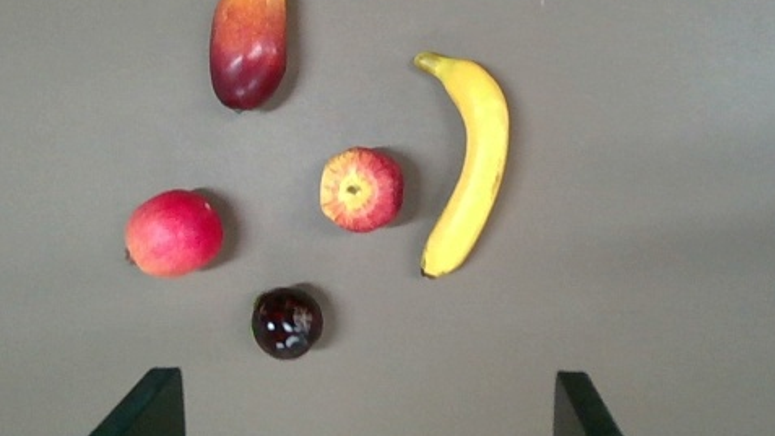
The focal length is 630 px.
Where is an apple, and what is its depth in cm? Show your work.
Pixel: (361, 183)
Opposite edges: (362, 147), (362, 231)
Size in the image = 231 - 147 = 84 px
Actual size ≈ 6.7 cm
Distance = focal length × actual size / size in the image = 630 × 6.7 / 84 = 50.2 cm
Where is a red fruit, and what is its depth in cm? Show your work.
Pixel: (173, 231)
Opposite edges: (129, 256), (215, 213)
Size in the image = √((215 - 129)² + (256 - 213)²) = 96 px
Actual size ≈ 7.9 cm
Distance = focal length × actual size / size in the image = 630 × 7.9 / 96 = 51.8 cm
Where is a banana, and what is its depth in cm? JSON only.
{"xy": [473, 91], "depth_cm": 51.3}
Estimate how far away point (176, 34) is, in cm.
58.8
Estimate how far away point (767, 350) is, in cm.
51.3
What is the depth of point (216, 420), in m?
0.588
